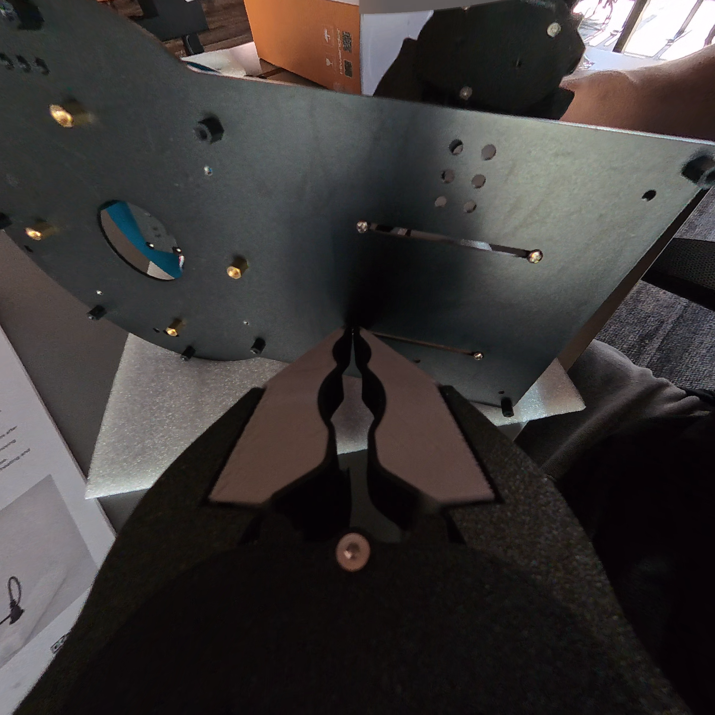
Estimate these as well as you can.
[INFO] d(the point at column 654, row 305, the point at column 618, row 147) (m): 1.456
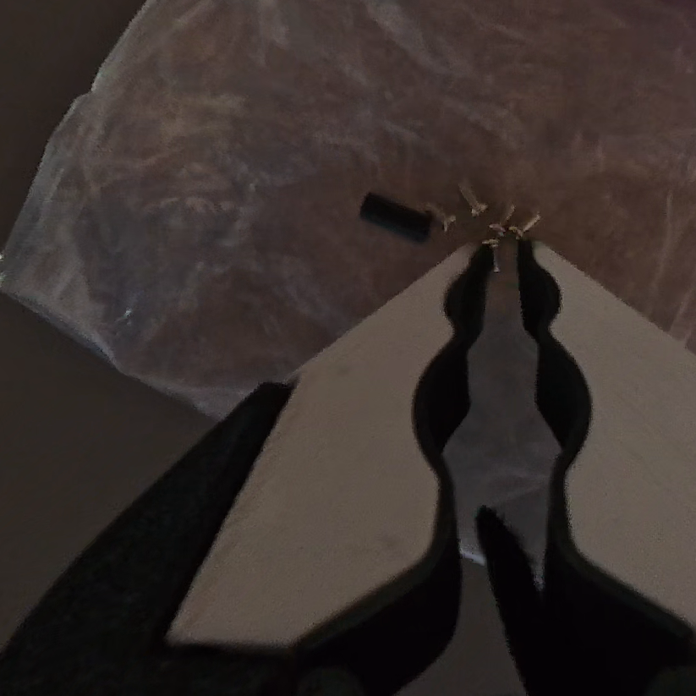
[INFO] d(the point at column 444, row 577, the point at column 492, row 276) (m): 0.091
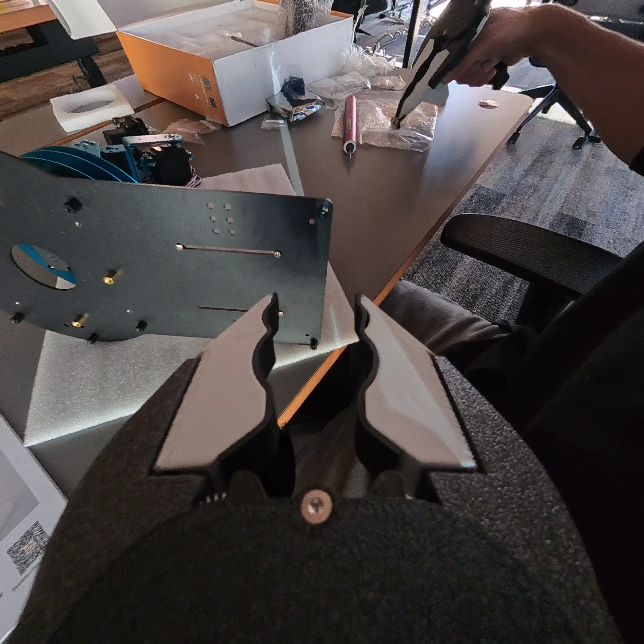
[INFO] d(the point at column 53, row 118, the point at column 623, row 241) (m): 2.057
